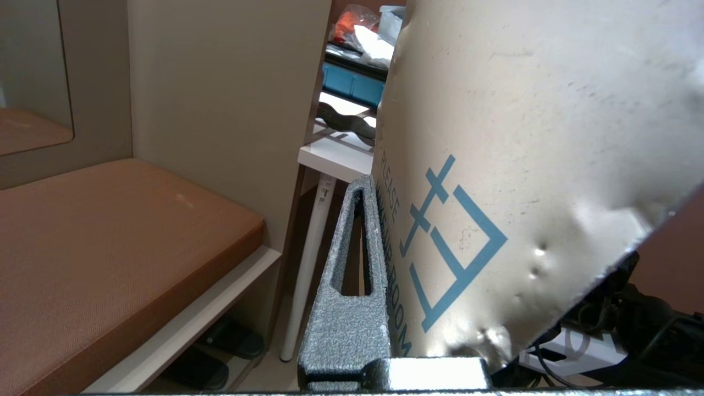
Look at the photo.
Would you say the spot at (191, 38) lies more than 40 inches from where the camera is? (yes/no)
Answer: no
If you measured from the camera, how much farther would the spot at (245, 188) be than the spot at (535, 242)?
Answer: about 32 inches
Assess if the spot at (366, 36) is at a larger distance from the camera than the spot at (21, 43). (yes/no)
Answer: yes
From this vantage point, how far off is the spot at (465, 304)?
Answer: about 3 inches
How far back from the lens is the spot at (94, 197)?
Answer: about 29 inches
